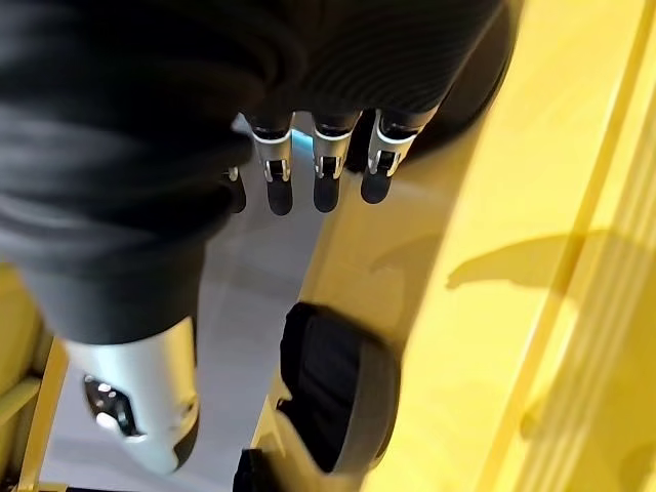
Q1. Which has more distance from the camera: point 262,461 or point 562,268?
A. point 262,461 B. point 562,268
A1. A

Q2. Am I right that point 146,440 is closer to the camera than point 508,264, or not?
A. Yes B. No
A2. A

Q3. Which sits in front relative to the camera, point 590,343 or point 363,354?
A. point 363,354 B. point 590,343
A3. B

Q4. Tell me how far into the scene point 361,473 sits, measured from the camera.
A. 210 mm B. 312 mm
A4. B

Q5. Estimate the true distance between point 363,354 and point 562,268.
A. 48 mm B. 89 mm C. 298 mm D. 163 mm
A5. D

